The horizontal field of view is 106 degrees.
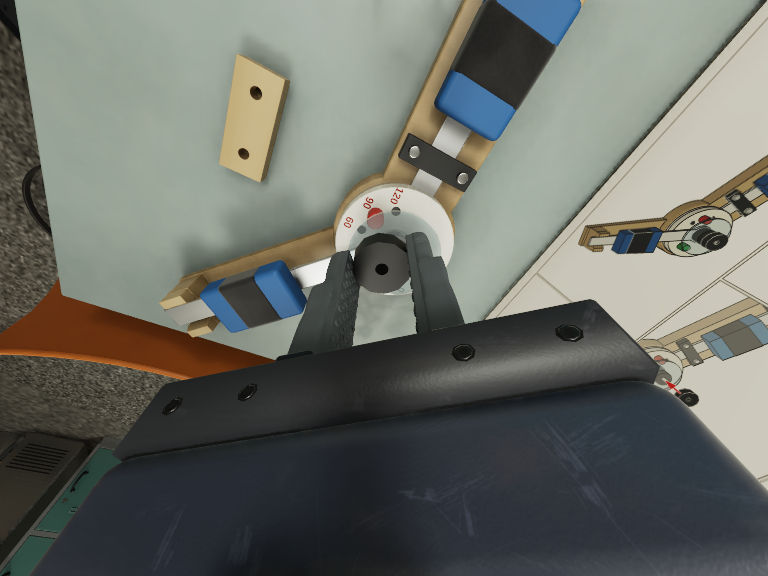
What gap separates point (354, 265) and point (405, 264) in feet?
0.083

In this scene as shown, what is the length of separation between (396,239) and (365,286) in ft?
0.095

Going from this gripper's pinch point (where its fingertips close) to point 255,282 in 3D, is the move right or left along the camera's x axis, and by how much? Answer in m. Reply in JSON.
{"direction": "left", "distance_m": 0.094}

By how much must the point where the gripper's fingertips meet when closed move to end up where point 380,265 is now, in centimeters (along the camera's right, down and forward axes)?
(-0.1, 0.4, 0.1)

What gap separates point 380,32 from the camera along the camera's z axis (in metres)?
0.181

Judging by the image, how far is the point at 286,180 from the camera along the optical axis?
0.231 metres

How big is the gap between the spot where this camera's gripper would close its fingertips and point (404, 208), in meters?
0.070

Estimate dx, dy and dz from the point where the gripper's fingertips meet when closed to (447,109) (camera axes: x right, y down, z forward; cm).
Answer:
(3.7, -8.7, 1.2)

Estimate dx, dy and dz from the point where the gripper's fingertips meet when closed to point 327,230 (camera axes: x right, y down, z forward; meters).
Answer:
(-0.046, -0.033, 0.090)

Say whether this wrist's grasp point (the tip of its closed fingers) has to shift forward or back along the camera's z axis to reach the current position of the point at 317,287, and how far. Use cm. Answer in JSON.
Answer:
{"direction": "back", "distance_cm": 2.9}

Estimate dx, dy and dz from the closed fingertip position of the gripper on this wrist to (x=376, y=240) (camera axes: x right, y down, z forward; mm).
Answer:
(-3, -7, -15)

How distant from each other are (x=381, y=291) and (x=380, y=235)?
0.029 metres

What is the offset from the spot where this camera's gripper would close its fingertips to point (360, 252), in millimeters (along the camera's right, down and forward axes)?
(-10, -1, -14)

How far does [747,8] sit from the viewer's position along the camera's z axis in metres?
0.175

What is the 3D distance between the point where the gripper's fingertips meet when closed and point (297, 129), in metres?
0.129

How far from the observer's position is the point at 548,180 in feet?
0.759

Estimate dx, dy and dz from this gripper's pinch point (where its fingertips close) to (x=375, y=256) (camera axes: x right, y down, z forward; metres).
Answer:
(-0.003, 0.000, -0.013)

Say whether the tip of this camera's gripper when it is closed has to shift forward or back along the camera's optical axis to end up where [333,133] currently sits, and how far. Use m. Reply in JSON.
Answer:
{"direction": "forward", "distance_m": 0.057}

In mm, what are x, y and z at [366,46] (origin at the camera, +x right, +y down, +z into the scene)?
(-11, -153, 185)

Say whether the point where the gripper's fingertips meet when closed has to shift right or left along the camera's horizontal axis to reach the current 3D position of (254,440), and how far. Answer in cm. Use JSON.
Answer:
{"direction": "left", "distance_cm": 2.5}
